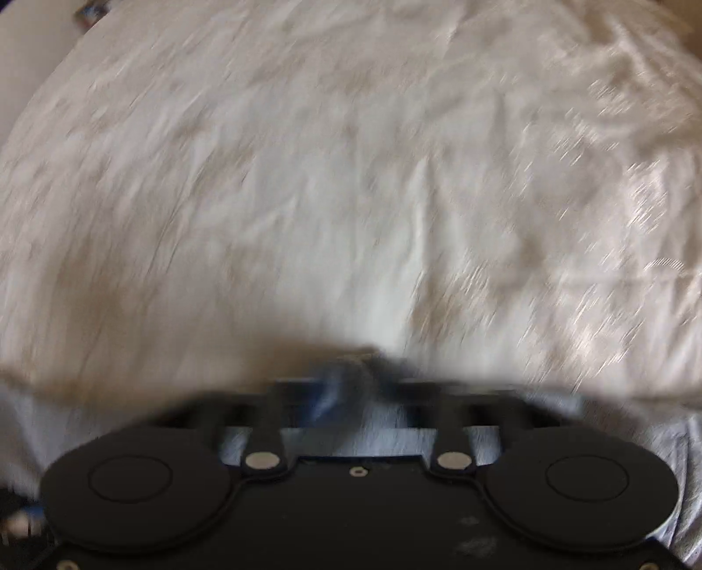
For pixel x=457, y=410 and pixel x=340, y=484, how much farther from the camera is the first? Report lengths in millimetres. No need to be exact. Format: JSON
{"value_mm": 25}
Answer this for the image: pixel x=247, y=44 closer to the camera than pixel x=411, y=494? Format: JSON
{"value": false}
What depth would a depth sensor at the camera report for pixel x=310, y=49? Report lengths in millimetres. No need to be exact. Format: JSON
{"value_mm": 217}
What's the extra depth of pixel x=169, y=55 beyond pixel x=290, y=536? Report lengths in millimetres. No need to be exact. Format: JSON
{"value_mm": 226}
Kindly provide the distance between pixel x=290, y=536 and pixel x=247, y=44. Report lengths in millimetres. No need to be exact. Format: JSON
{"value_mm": 365}
